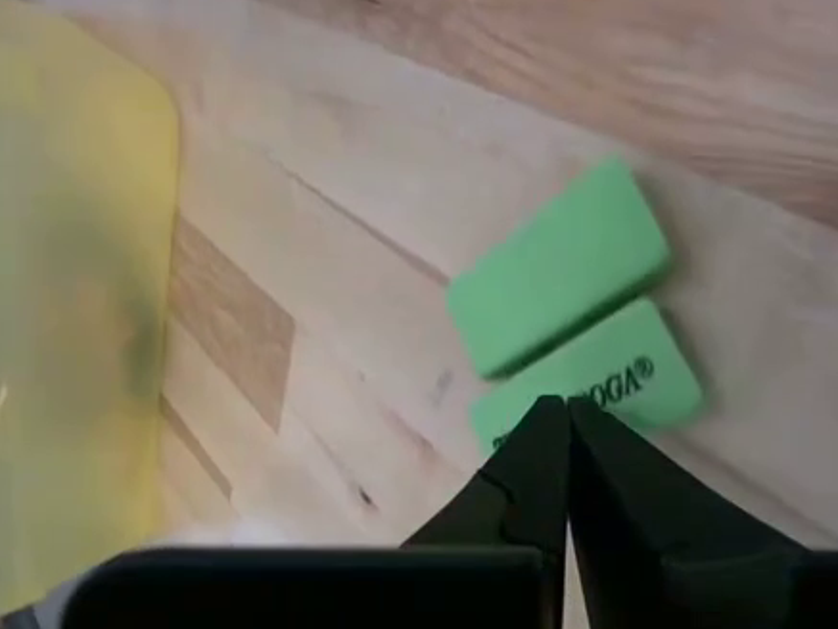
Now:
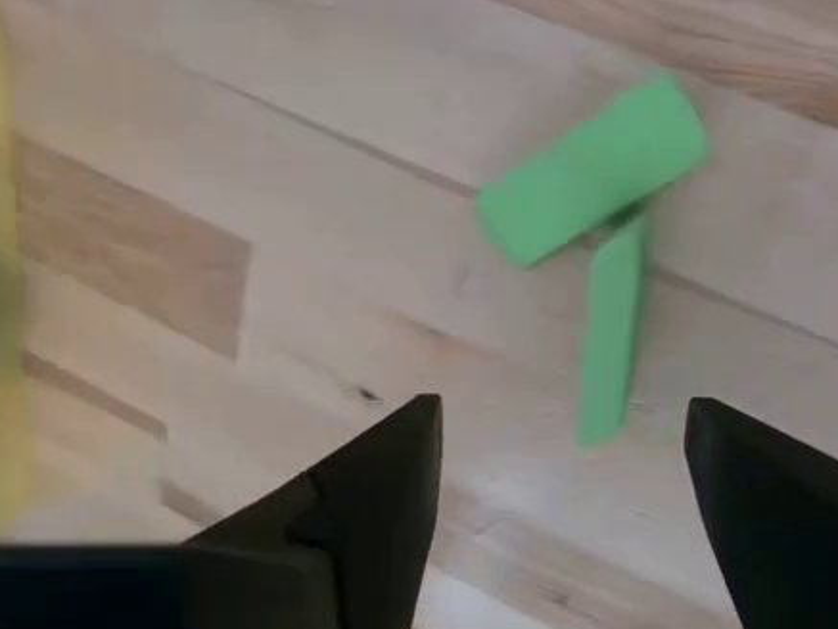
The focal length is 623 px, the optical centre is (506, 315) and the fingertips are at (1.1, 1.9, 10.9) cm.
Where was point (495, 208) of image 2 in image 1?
[463, 304]
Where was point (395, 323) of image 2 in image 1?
[393, 423]
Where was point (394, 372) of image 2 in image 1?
[387, 478]
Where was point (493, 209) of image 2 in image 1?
[462, 306]
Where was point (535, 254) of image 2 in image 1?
[492, 363]
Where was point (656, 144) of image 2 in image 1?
[608, 242]
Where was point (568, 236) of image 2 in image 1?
[524, 348]
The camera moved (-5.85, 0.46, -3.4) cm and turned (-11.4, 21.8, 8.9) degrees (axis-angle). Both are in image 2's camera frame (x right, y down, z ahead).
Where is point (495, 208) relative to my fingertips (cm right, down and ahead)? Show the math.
In image 1: (463, 304)
Lens distortion: small
Without the rotation = (463, 304) rotated by (11.4, -21.8, -8.9) degrees = (189, 197)
Disparity in x = 189 - 495 = -306 px
Pixels from centre = 189 - 506 = -317 px
Depth = (focal length * move right - pixels from centre * move ahead) / disparity = (623 * (-5.85) - (-317) * (-3.4)) / (-306) = (-3644.55 - 1077.8) / (-306) = -4722.35 / (-306) = 15.4 cm
Right of the camera = (x - centre x) * depth / focal length = (495 - 506) * 15.4 / 623 = -0.3 cm
Down from the camera = (y - centre y) * depth / focal length = (208 - 315) * 15.4 / 623 = -2.6 cm
Offset = (right, down, depth) - fingertips = (-0.3, -2.6, 15.4) - (1.1, 1.9, 10.9) = (-1.4, -4.5, 4.5) cm
Is that point where the fingertips would close? no
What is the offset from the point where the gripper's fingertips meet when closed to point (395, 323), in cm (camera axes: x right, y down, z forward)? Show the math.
In image 1: (393, 423)
Lens distortion: small
Without the rotation = (393, 423) rotated by (11.4, -21.8, -8.9) degrees = (133, 342)
Disparity in x = 133 - 395 = -262 px
Pixels from centre = 133 - 506 = -373 px
Depth = (focal length * move right - pixels from centre * move ahead) / disparity = (623 * (-5.85) - (-373) * (-3.4)) / (-262) = (-3644.55 - 1268.2) / (-262) = -4912.75 / (-262) = 18.8 cm
Right of the camera = (x - centre x) * depth / focal length = (395 - 506) * 18.8 / 623 = -3.3 cm
Down from the camera = (y - centre y) * depth / focal length = (323 - 315) * 18.8 / 623 = 0.2 cm
Offset = (right, down, depth) - fingertips = (-3.3, 0.2, 18.8) - (1.1, 1.9, 10.9) = (-4.4, -1.7, 7.9) cm
Is that point where the fingertips would close? no
